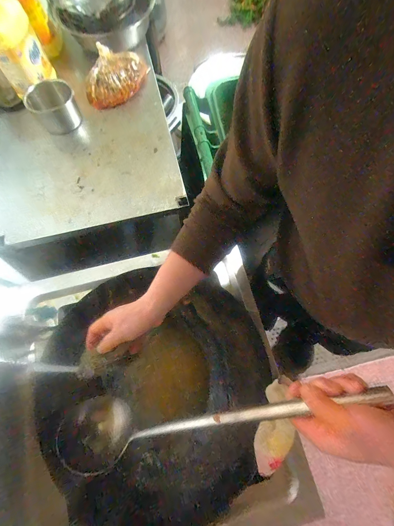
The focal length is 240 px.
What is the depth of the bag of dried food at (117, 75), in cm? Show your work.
Endpoints: (123, 51), (106, 109)
True span ≈ 18.4 cm
Span in the image = √((123 − 106)² + (109 − 51)²) = 60 px
Distance = focal length × true span / span in the image = 240 × 18.4 / 60 = 73.6 cm
